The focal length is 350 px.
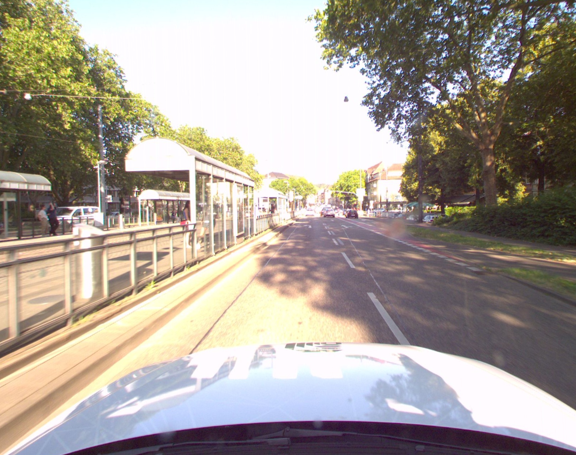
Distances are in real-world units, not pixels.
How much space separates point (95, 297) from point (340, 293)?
3842 mm

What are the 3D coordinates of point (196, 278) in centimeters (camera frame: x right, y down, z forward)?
(-182, 99, 710)

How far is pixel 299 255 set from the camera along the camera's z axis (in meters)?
11.5

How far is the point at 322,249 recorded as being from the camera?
13070 millimetres

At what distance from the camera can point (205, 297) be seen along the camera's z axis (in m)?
6.29

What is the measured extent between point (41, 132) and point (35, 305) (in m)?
31.8

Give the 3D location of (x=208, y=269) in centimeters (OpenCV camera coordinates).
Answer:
(-177, 94, 802)

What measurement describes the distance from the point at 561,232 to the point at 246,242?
12.1 metres

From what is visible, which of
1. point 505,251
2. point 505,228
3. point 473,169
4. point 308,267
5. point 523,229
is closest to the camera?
point 308,267

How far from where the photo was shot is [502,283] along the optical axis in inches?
270

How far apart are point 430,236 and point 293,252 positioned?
28.6ft

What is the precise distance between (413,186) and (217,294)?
46.3m

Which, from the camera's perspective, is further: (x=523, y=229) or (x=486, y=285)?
(x=523, y=229)

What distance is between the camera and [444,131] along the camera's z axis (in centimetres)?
2504

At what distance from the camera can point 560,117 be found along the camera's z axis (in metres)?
18.6

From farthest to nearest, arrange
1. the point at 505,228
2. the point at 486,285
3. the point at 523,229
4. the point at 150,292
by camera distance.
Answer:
the point at 505,228
the point at 523,229
the point at 486,285
the point at 150,292

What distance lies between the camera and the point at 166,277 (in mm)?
6815

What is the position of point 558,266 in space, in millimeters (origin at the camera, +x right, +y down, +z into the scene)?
(6610, 938, 8095)

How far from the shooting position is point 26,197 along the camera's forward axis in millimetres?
74091

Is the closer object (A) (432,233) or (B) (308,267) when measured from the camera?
(B) (308,267)

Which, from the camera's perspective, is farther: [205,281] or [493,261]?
[493,261]

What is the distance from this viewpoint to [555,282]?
6.49m

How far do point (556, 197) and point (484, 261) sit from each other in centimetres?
636
